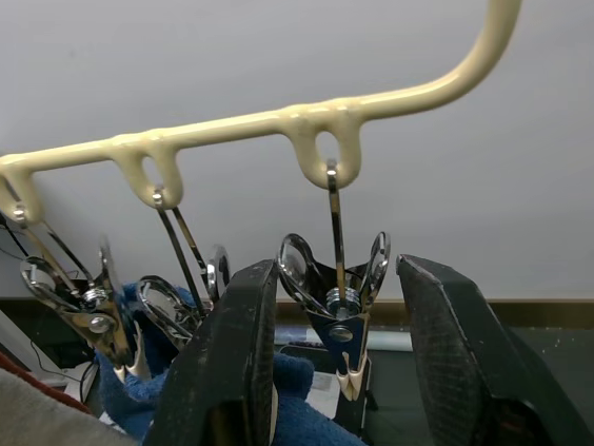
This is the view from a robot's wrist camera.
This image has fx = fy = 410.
Prompt: Need to know if the spot at 484,336 is further from the camera than the spot at 352,176. Return a boolean.
Response: false

Prompt: is the spot at 418,341 behind the spot at 248,132 depth-wise
Return a boolean.
Response: false

Prompt: How far off is the spot at 487,377 from whoever took this picture in cm? Number only.
Response: 6.1

Prompt: Range to the spot at 210,341 in cm? Number only.
Response: 7.0

Prompt: Estimate how far from the lens the spot at 225,28 is. Measure in cm. Number only.
Response: 67.3

